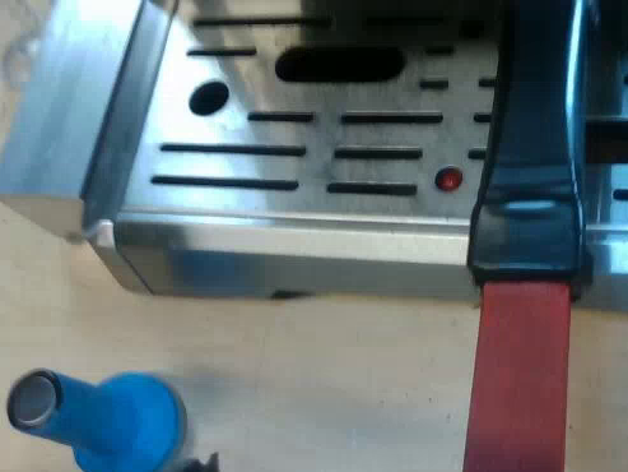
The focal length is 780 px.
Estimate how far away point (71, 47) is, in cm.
37.4
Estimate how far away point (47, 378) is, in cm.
29.5
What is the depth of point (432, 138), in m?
0.304
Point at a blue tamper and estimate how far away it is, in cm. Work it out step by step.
Location: (105, 421)
Edges: (11, 424), (186, 431)
Apparent span = √((186 - 11)² + (431 - 424)²) = 175 px
Actual span ≈ 7.5 cm
Distance = focal length · actual span / apparent span = 780 · 7.5 / 175 = 33.4 cm
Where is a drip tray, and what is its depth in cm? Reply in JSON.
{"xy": [308, 153], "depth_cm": 31.5}
